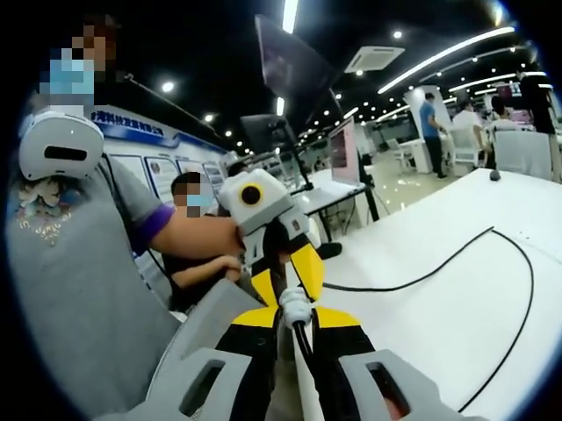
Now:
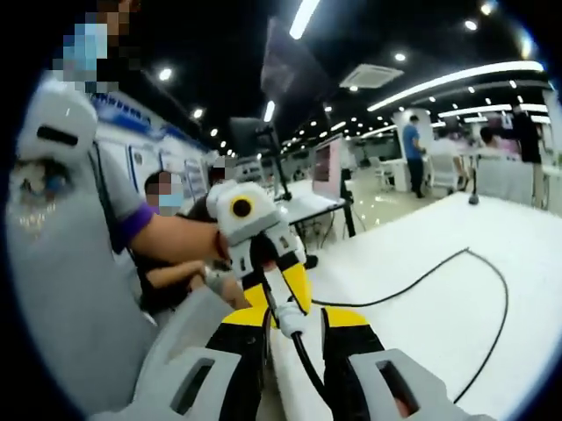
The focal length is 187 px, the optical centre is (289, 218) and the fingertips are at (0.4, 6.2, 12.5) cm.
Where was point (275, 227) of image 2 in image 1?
[288, 212]
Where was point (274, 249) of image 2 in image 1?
[286, 234]
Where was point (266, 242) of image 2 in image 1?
[280, 228]
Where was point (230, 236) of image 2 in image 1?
[243, 225]
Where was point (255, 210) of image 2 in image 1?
[265, 196]
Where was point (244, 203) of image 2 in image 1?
[252, 189]
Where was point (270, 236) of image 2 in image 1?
[283, 221]
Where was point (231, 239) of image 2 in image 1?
[245, 229]
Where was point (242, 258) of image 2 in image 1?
[255, 245]
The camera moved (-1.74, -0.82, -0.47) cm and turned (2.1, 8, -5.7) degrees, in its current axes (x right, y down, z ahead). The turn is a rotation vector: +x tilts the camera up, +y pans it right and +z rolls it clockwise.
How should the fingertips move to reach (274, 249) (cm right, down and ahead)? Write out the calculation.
Same point in image 1: (286, 234)
Lens distortion: small
Without the rotation = (286, 234) rotated by (-2.1, -8, 5.7) degrees = (258, 239)
Shift in x = 258 - 274 = -16 px
Pixels from centre = 258 - 289 = -31 px
Depth = (focal length · move right - pixels from centre · move ahead) / shift = (187 · (-1.74) - (-31) · (-0.47)) / (-16) = (-325.38 - 14.57) / (-16) = -339.95 / (-16) = 21.2 cm
Right of the camera = (x - centre x) · depth / focal length = (274 - 289) · 21.2 / 187 = -1.7 cm
Down from the camera = (y - centre y) · depth / focal length = (249 - 218) · 21.2 / 187 = 3.5 cm
Offset = (right, down, depth) - fingertips = (-1.7, 3.5, 21.2) - (0.4, 6.2, 12.5) = (-2.1, -2.7, 8.7) cm
Between the fingers? no
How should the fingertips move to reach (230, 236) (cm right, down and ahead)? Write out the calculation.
Same point in image 1: (243, 225)
Lens distortion: small
Without the rotation = (243, 225) rotated by (-2.1, -8, 5.7) degrees = (213, 226)
Shift in x = 213 - 230 = -17 px
Pixels from centre = 213 - 289 = -76 px
Depth = (focal length · move right - pixels from centre · move ahead) / shift = (187 · (-1.74) - (-76) · (-0.47)) / (-17) = (-325.38 - 35.72) / (-17) = -361.1 / (-17) = 21.2 cm
Right of the camera ≈ -6.9 cm
Down from the camera ≈ 2.1 cm
Offset = (right, down, depth) - fingertips = (-6.9, 2.1, 21.2) - (0.4, 6.2, 12.5) = (-7.3, -4.1, 8.7) cm
Between the fingers? no
